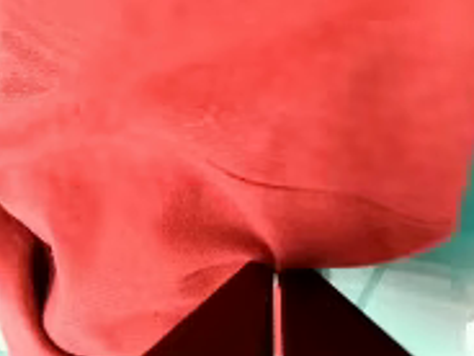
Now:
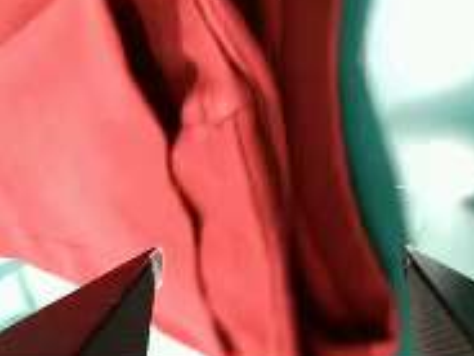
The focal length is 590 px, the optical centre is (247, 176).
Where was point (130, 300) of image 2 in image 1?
on the gripper
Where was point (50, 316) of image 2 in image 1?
on the gripper
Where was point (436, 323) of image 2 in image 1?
on the gripper
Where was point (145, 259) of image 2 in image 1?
on the gripper
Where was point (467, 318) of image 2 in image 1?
on the gripper
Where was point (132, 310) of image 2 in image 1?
on the gripper
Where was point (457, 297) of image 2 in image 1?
on the gripper
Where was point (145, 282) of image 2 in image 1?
on the gripper
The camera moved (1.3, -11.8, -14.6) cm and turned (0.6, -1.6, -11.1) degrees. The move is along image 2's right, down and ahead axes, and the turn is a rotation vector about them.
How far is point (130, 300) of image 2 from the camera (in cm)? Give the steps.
In image 1: it moves with the camera, so can't triangulate
Depth by eye: about 14.0 cm
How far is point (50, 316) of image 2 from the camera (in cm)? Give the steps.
In image 1: it moves with the camera, so can't triangulate
Depth by eye: about 12.0 cm
